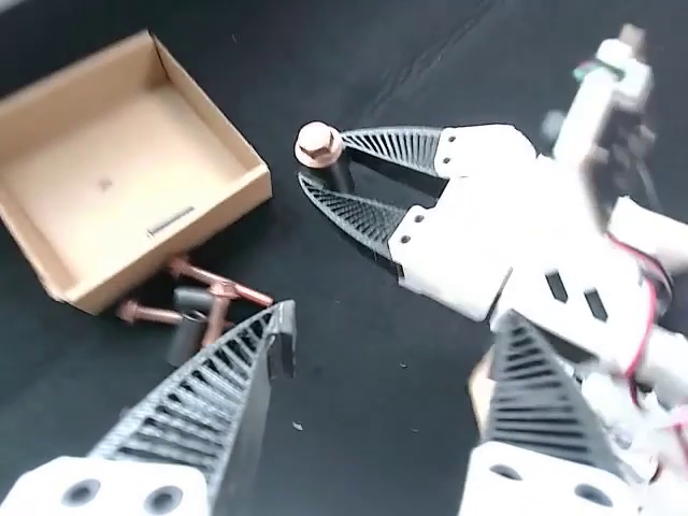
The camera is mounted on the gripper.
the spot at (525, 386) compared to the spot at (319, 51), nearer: spot at (525, 386)
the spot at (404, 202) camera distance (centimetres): 40.5
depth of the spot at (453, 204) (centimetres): 22.4
